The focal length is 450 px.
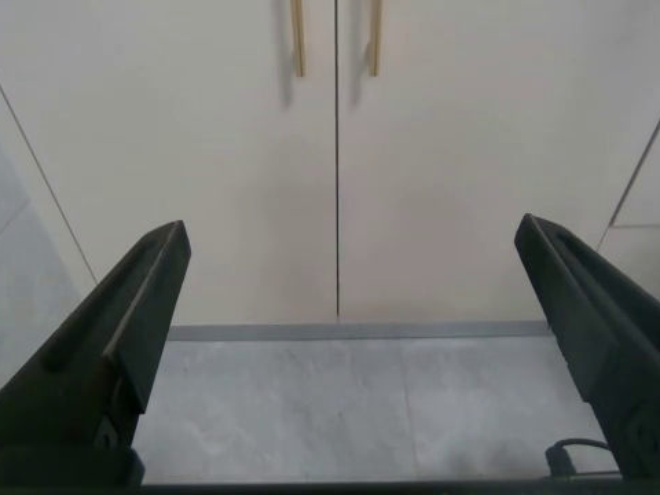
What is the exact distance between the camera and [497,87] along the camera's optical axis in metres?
0.53

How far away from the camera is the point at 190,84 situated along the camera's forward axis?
20.29 inches

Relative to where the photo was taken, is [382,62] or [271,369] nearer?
[382,62]

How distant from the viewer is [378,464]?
72.2cm

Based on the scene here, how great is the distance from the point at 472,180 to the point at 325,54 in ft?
0.87

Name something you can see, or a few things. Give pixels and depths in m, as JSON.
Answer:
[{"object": "doors", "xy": [461, 138], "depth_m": 0.575}]

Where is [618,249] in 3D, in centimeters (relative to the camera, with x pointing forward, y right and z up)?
(71.4, 46.4, -0.3)

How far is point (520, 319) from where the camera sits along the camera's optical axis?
2.688 ft

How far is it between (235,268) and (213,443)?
31.1 cm

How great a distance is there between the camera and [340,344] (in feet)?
2.97

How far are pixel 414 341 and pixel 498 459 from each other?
0.872 ft

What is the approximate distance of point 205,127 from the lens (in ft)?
1.81

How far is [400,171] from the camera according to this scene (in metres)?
0.60

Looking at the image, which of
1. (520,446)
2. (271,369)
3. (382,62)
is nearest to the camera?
(382,62)

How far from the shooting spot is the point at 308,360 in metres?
0.88

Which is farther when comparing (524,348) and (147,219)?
(524,348)

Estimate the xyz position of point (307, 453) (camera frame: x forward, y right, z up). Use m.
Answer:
(0.738, -0.039, -0.347)

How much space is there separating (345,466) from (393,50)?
2.049 feet
